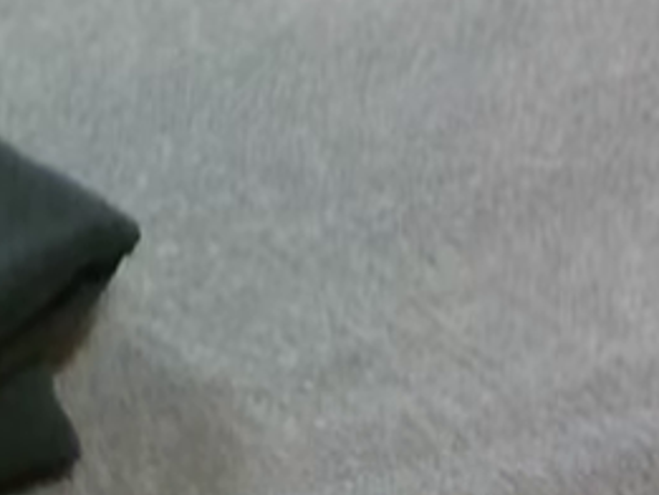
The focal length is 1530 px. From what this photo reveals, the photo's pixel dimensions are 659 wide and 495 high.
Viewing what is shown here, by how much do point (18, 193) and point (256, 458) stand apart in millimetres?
97

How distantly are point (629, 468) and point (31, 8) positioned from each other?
10.13 inches

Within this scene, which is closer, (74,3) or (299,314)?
(299,314)

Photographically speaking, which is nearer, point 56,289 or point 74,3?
point 56,289

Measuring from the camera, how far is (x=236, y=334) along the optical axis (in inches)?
17.08

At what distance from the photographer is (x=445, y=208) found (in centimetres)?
46.2

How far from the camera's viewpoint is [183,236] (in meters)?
0.458

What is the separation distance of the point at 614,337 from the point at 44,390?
15.6cm

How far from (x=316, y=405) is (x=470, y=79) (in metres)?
0.132

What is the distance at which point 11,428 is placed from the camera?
0.391 meters

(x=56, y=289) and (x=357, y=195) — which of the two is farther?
(x=357, y=195)

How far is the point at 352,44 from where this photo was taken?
0.509 metres

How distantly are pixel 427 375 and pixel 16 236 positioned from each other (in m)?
0.118

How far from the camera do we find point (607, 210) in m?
0.458

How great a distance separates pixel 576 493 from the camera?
1.304ft

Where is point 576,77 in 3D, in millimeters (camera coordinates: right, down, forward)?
(76, -52, 494)

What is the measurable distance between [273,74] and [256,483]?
6.07 inches

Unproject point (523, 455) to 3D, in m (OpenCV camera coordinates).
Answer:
(0.051, 0.054, 0.405)

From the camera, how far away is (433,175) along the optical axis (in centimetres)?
47.1

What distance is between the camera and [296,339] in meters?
0.432

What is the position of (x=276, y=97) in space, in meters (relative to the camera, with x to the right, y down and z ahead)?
(-0.017, -0.048, 0.495)
